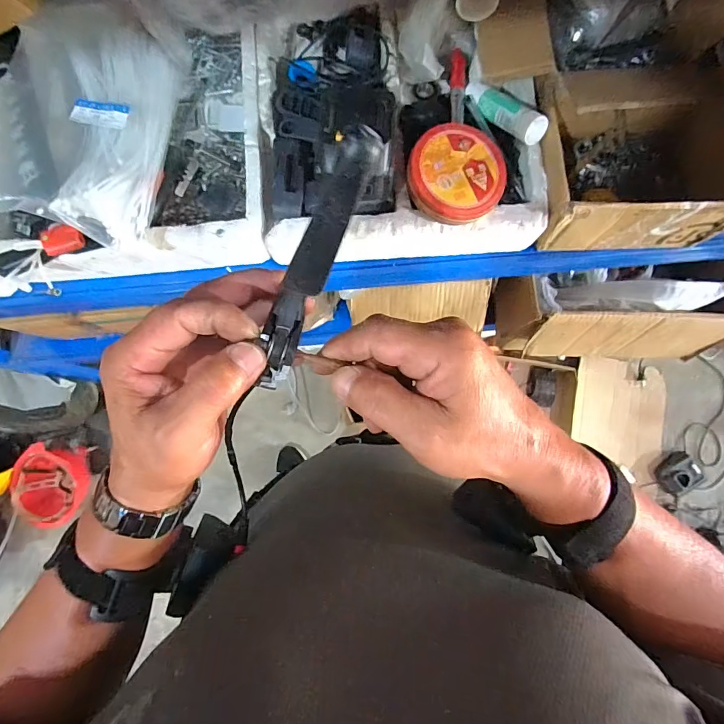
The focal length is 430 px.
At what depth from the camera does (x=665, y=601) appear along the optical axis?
256 millimetres

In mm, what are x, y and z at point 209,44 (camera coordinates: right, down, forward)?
(-197, -410, 543)

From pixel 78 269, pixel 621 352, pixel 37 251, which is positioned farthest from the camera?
pixel 621 352

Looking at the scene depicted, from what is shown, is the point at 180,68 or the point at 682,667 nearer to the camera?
the point at 682,667

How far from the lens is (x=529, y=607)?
0.21 m

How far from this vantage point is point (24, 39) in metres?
0.46

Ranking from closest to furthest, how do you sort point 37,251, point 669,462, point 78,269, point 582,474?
point 582,474, point 37,251, point 78,269, point 669,462

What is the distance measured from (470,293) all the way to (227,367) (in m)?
0.51

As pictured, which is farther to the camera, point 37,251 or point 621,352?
point 621,352

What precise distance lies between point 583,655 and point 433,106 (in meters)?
0.51

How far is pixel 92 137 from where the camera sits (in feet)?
1.50

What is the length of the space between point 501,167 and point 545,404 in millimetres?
1020

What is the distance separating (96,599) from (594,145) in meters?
0.65

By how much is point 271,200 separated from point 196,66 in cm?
24.3

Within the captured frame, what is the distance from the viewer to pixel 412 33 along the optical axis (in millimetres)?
454

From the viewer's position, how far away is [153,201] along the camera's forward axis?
1.494 feet

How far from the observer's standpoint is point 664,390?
1.33 metres

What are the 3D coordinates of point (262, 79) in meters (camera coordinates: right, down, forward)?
(-0.116, -0.329, 0.491)

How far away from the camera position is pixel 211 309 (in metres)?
0.21

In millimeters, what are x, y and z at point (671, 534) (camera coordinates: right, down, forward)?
(187, 104, 264)

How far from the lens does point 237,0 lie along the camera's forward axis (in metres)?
0.46

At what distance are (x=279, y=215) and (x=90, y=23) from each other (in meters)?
0.33

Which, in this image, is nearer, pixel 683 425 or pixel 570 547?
pixel 570 547
